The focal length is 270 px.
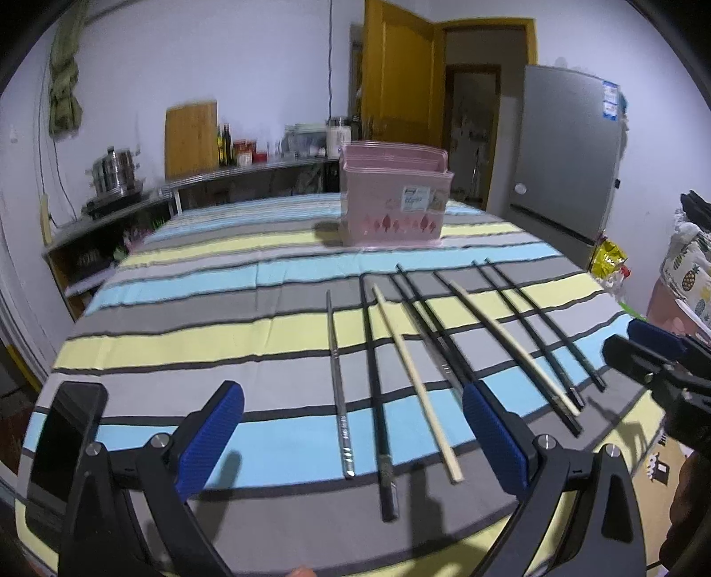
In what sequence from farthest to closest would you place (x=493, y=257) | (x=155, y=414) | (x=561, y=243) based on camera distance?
(x=561, y=243) > (x=493, y=257) > (x=155, y=414)

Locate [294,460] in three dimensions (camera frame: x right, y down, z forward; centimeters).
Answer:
(-3.2, 8.7, 13.4)

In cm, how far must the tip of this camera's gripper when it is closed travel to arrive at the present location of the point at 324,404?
5.1

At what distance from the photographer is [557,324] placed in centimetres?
23.4

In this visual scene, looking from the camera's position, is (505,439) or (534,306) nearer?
(505,439)

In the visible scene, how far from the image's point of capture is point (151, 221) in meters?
0.969

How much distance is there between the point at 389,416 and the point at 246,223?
0.404 metres

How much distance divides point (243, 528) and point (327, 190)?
195.2cm

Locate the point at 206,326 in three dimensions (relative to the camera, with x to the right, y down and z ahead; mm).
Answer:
(-131, 19, 223)

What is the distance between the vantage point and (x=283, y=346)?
20.9 cm

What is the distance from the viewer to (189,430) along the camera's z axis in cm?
6.8

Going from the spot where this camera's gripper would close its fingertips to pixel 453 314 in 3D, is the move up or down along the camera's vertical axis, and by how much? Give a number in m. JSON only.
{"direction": "up", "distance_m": 0.026}

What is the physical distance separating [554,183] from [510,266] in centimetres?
100.7

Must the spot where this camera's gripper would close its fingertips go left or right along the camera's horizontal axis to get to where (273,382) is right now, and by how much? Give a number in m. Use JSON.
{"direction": "left", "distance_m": 0.054}

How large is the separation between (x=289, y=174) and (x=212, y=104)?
0.696 m

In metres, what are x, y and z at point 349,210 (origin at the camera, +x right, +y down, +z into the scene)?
(-0.003, -0.122, 0.337)

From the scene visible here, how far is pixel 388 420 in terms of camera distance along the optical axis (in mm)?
159

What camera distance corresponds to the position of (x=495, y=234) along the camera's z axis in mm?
426

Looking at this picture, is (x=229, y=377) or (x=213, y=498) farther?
(x=229, y=377)

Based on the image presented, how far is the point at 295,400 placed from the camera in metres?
0.169

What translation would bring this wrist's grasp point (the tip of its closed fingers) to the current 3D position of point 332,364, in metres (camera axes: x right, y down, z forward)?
(-0.014, 0.009, 0.066)

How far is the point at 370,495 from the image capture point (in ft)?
0.390

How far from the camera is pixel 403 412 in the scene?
6.42 inches

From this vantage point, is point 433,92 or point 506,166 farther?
point 506,166

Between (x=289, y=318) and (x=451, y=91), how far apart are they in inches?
152.44

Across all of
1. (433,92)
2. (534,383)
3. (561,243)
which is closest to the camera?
(534,383)

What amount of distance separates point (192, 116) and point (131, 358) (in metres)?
1.588
